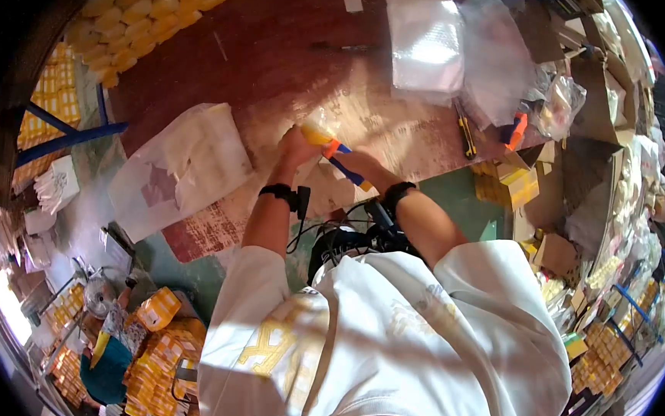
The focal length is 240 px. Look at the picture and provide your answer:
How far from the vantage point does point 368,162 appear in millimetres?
514

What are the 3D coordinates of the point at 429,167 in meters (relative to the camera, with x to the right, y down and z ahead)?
(0.305, -0.131, 0.696)

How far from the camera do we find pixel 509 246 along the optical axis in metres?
0.301

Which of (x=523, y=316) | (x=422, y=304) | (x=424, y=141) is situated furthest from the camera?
(x=424, y=141)

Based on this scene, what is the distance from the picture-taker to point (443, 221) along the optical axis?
0.360m

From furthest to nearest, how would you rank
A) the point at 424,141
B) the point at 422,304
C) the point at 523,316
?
the point at 424,141
the point at 422,304
the point at 523,316

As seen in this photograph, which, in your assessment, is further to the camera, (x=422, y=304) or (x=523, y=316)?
(x=422, y=304)

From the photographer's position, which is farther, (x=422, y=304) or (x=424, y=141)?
(x=424, y=141)

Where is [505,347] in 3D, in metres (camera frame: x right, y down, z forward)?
(0.177, 0.139, 0.161)

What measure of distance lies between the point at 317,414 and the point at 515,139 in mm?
886

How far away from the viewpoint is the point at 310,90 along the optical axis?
0.621m

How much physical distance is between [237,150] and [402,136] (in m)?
0.480

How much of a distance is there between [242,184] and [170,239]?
17.79 inches

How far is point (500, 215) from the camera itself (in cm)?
142.1

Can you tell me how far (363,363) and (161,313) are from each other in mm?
1875

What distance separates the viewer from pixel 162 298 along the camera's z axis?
135.1 cm

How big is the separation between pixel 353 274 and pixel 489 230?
1599 millimetres

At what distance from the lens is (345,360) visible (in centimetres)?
20.0

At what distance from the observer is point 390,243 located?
0.499 metres

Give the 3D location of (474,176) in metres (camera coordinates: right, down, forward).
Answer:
(0.896, -0.215, 1.296)

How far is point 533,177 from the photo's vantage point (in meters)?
0.956

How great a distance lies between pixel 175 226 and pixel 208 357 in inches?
28.73
